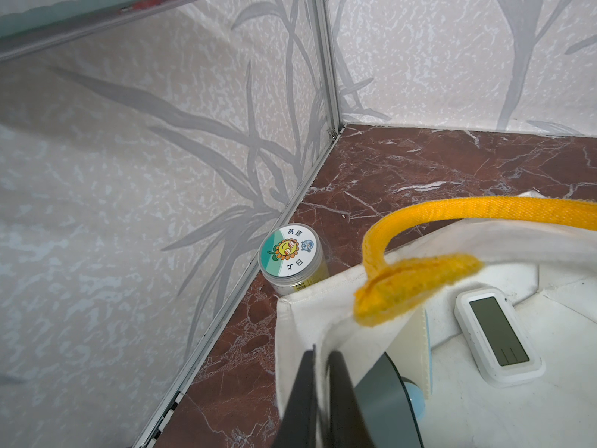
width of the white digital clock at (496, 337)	6 centimetres
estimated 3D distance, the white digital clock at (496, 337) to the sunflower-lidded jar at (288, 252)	25 centimetres
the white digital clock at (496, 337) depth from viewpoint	27 centimetres
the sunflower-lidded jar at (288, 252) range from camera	32 centimetres
